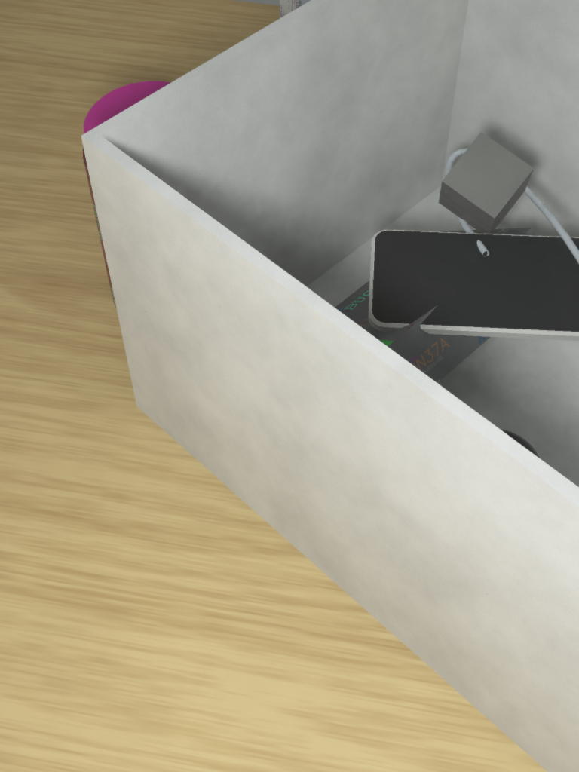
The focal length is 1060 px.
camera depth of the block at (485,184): 61.5 centimetres
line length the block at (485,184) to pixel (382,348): 23.0 centimetres
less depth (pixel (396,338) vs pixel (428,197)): Pixel (396,338)
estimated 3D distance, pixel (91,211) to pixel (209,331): 29.9 centimetres
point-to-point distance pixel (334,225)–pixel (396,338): 14.6 centimetres
